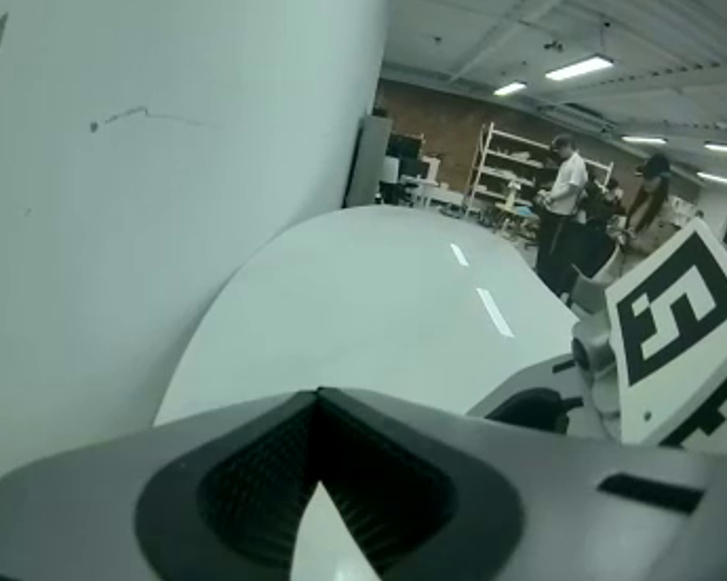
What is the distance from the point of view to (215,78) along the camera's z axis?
19.8cm

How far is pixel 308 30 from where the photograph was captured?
0.359m

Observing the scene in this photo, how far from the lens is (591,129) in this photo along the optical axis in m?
4.012

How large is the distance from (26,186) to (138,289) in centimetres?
11.3

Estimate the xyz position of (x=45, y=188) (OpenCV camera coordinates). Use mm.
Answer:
(-139, -40, 94)

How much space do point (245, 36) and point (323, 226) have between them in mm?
408

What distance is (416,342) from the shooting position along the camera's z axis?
1.146 ft

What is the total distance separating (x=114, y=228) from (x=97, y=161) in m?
0.043

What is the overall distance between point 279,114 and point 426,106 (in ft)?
15.034

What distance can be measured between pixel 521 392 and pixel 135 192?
0.280 metres

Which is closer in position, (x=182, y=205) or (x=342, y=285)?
(x=182, y=205)

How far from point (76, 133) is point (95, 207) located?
0.138 ft

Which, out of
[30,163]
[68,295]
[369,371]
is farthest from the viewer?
[369,371]

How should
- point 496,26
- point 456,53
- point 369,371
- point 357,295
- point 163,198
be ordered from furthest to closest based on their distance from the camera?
point 456,53, point 496,26, point 357,295, point 369,371, point 163,198

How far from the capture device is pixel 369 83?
4.655 feet

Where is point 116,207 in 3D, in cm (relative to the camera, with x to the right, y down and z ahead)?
(-14.0, -4.4, 14.5)

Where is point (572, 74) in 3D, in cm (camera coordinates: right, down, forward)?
(243.7, -227.4, 280.6)

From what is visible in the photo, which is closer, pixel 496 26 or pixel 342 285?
pixel 342 285

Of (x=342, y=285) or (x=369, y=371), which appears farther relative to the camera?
(x=342, y=285)

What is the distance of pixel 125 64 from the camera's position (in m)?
0.110

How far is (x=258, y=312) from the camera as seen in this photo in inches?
12.54

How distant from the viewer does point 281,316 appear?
32.4cm

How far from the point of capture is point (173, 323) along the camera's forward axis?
0.250 metres
